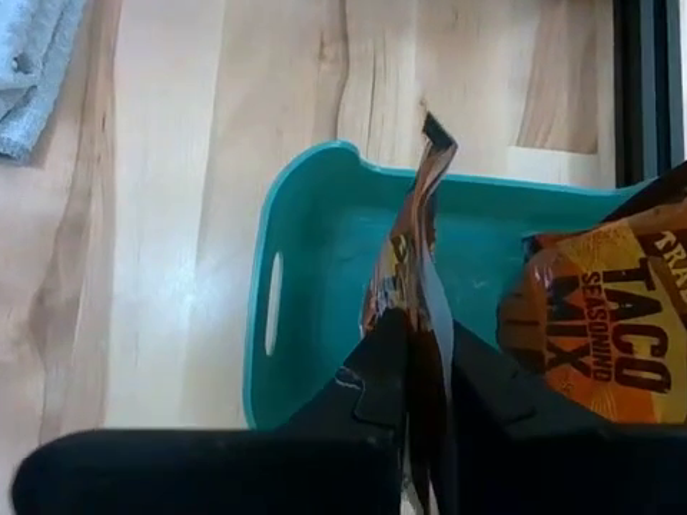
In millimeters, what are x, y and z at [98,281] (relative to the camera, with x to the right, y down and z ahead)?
(-99, 10, 196)

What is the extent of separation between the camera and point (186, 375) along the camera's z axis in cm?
19.3

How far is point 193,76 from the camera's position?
0.208 metres

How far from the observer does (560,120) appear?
0.209m

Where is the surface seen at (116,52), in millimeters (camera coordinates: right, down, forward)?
(-98, -89, 208)

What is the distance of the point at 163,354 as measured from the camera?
194mm

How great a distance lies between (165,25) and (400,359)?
0.198m

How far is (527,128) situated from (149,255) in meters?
0.175

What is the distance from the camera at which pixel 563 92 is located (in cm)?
21.1

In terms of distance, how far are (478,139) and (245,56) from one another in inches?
4.35

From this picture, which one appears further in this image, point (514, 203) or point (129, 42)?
point (129, 42)

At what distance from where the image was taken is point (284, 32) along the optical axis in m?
0.211

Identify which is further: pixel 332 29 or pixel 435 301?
pixel 332 29

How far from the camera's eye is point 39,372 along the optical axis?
0.629ft

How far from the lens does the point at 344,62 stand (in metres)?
0.210

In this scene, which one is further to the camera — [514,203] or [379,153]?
[379,153]

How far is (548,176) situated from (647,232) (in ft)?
0.328

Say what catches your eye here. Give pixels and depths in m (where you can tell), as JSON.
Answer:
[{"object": "teal tray", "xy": [298, 272], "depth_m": 0.183}, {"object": "upright orange-red packet", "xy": [412, 243]}]
